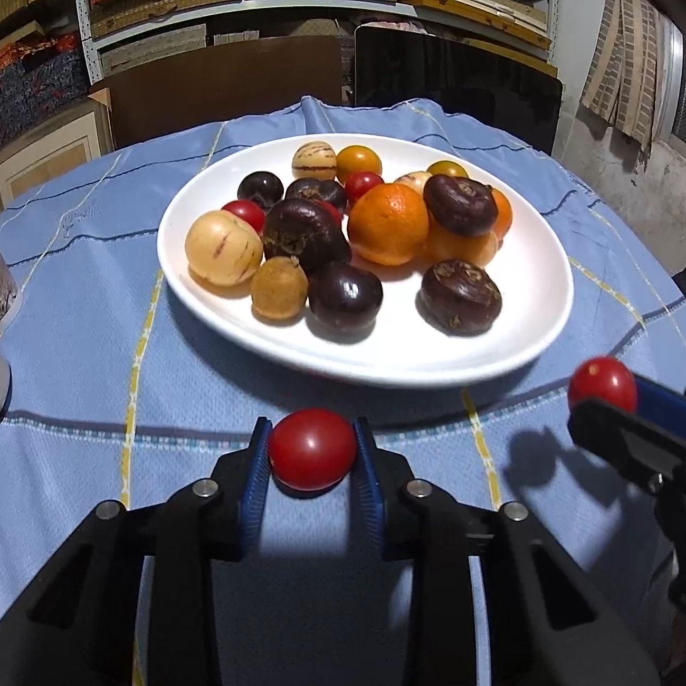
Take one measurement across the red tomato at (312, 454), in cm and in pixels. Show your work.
True span ~ 2.8 cm
Opposite edges: (305, 409), (319, 490)
Apparent span = sqrt((319 - 305)**2 + (490 - 409)**2) = 82 px
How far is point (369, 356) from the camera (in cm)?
14.1
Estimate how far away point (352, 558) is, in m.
0.101
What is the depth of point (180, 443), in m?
0.127
